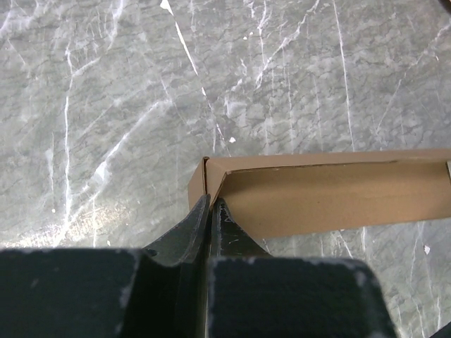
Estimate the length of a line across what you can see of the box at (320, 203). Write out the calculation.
Actual span ≈ 4.8 cm
Edges: (318, 154), (322, 232)
Apparent span = √((322 - 318)² + (232 - 154)²) = 78 px
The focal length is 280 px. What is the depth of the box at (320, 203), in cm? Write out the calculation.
Depth = focal length × actual span / apparent span = 280 × 4.8 / 78 = 17.2 cm
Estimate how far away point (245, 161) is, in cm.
15.2
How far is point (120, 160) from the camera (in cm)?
23.9
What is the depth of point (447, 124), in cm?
35.0
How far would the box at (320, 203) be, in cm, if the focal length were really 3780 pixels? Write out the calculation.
Depth = focal length × actual span / apparent span = 3780 × 4.8 / 78 = 232.6 cm
